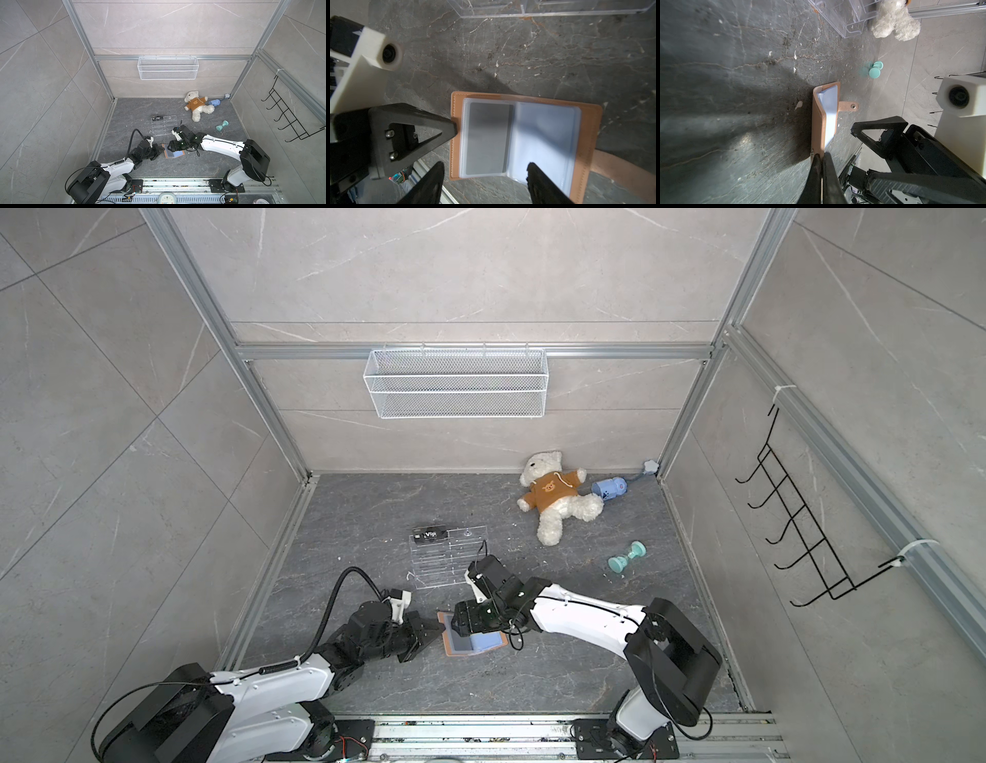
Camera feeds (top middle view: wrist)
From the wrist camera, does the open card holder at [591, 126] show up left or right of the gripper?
Right
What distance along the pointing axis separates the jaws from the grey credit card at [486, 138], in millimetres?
35 millimetres
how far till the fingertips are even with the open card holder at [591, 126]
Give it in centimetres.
2.3 centimetres
